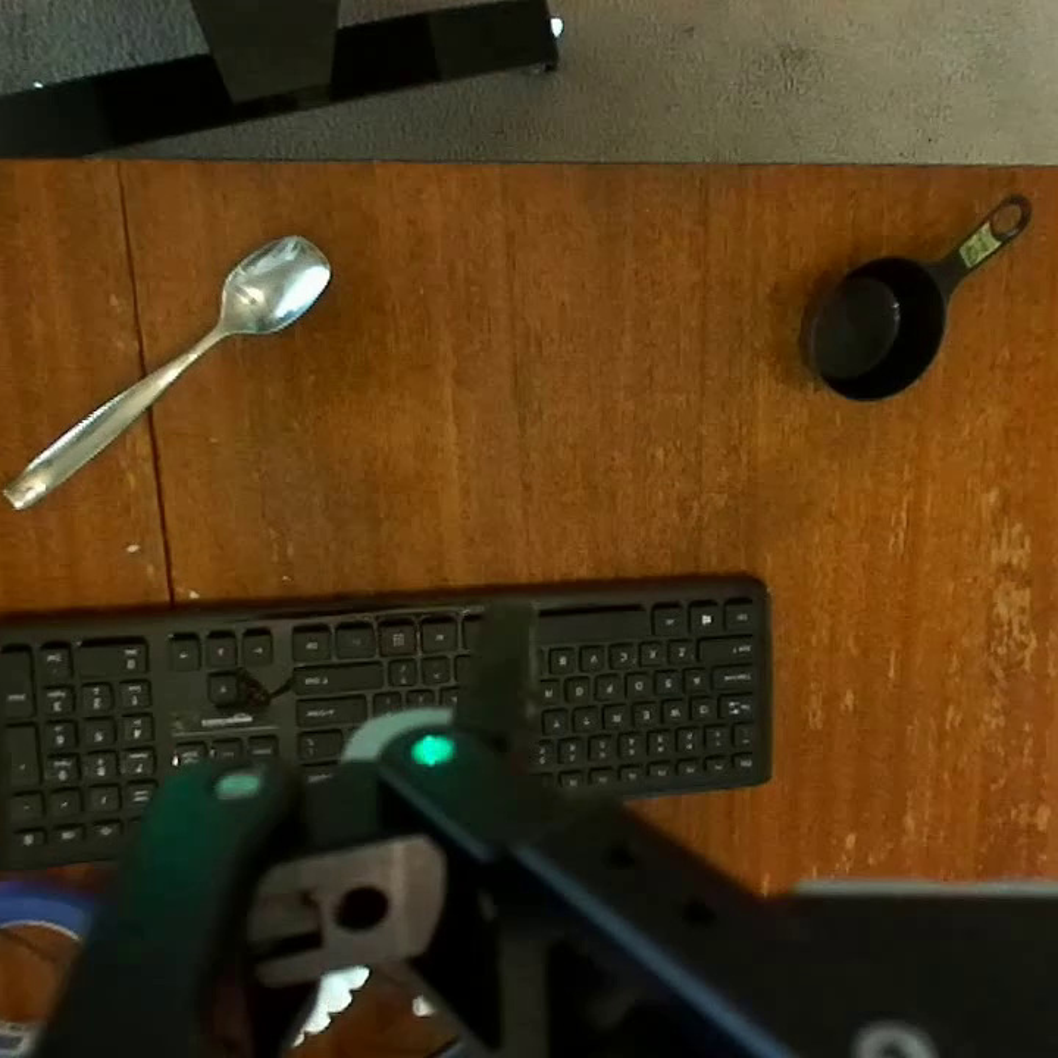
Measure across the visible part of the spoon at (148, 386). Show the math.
True span ≈ 20.8 cm
Opposite edges: (7, 499), (319, 250)
Span in pixels = √((319 - 7)² + (499 - 250)²) = 399 px
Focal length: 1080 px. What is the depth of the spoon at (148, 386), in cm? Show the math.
Depth = focal length × true span / span in pixels = 1080 × 20.8 / 399 = 56.3 cm
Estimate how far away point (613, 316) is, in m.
0.633
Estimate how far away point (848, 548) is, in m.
0.706
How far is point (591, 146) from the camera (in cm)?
130.7
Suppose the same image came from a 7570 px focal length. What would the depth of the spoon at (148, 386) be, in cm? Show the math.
Depth = focal length × true span / span in pixels = 7570 × 20.8 / 399 = 394.6 cm
